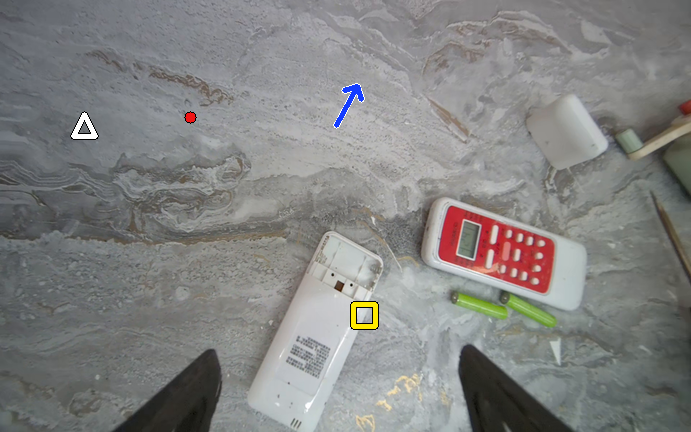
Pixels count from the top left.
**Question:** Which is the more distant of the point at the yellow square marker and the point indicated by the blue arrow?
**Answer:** The point indicated by the blue arrow

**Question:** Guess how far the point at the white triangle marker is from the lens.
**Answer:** About 19.5 centimetres

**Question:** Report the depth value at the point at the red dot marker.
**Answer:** About 20.3 centimetres

